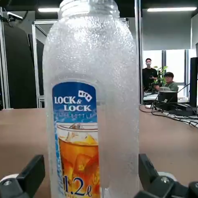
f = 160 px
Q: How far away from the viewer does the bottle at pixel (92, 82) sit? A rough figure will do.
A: 12 cm
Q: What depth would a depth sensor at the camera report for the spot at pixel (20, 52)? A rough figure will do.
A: 220 cm
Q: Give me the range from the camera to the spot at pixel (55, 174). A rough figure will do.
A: 13 cm
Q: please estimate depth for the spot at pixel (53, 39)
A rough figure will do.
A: 12 cm
